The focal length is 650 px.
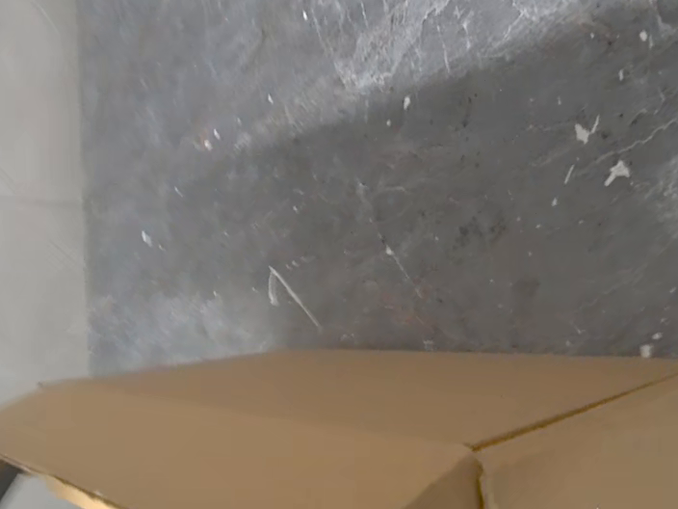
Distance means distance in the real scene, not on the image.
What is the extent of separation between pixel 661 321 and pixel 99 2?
0.64 meters

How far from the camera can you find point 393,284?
0.37 metres

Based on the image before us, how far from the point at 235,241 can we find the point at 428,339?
20.2cm

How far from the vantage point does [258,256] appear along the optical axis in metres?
0.48

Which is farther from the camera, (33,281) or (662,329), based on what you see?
(33,281)

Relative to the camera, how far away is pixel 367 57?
399 millimetres

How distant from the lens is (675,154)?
25.8 centimetres

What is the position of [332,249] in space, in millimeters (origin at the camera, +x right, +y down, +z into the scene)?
(-3, -1, 415)

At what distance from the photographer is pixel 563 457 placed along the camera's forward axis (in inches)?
5.77

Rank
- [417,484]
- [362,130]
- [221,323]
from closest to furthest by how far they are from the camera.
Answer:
[417,484], [362,130], [221,323]

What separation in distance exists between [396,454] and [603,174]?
0.19 m

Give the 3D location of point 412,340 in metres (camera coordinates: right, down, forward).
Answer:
(0.042, 0.047, 0.361)

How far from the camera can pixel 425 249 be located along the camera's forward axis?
1.173 ft

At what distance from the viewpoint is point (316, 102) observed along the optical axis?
0.43 m

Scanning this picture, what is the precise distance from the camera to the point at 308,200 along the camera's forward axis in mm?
436

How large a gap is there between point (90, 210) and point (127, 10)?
19.7 cm

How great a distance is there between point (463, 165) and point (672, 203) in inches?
4.37

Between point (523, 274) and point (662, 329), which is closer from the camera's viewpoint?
point (662, 329)

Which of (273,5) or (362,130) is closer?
(362,130)

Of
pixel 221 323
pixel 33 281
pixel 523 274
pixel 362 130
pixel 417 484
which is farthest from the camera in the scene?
pixel 33 281

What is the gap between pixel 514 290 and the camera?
312 mm

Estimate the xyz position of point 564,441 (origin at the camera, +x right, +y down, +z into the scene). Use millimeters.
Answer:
(54, 42, 147)

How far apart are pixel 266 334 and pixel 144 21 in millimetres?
320
